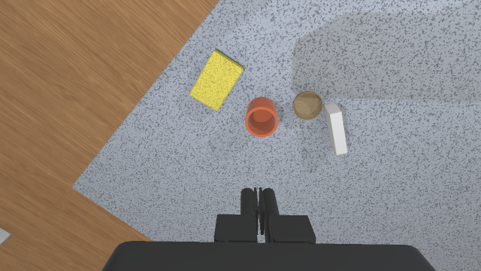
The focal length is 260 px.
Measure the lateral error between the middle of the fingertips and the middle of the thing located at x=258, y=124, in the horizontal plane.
7.5 cm
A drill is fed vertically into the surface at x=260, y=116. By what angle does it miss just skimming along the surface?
90 degrees
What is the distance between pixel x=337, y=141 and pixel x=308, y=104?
8.5 cm
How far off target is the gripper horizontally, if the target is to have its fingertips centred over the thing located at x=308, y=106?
10.5 cm
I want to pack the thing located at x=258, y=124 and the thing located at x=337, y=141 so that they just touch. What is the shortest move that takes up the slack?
8.8 cm
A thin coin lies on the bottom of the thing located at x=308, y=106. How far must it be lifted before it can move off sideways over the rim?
1.7 cm
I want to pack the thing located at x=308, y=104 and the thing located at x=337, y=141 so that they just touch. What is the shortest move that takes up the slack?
0.6 cm
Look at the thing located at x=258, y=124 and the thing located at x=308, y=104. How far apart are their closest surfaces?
3.0 cm
